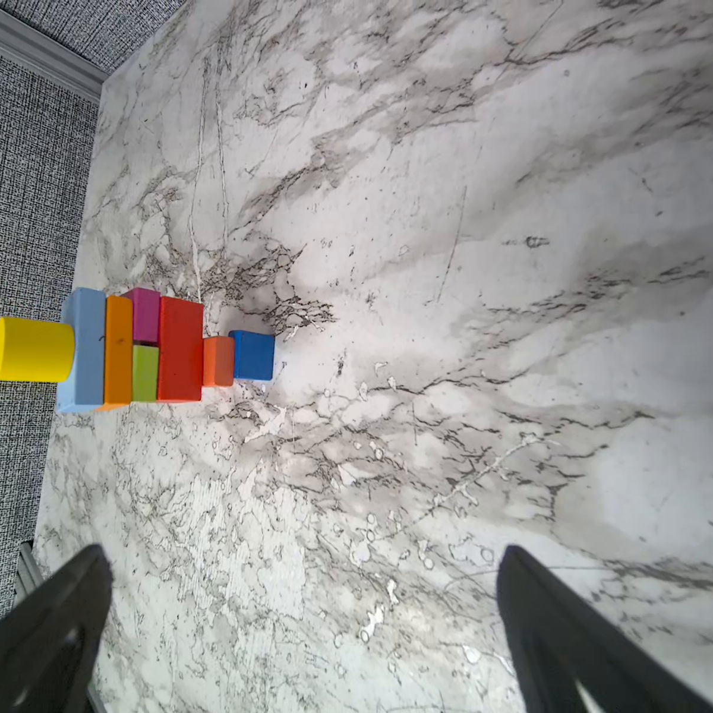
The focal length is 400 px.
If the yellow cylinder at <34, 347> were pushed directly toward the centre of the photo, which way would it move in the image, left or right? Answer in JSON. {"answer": "right"}
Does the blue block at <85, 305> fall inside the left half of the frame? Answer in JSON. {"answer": "yes"}
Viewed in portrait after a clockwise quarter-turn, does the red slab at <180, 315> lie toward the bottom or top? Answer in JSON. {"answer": "top"}
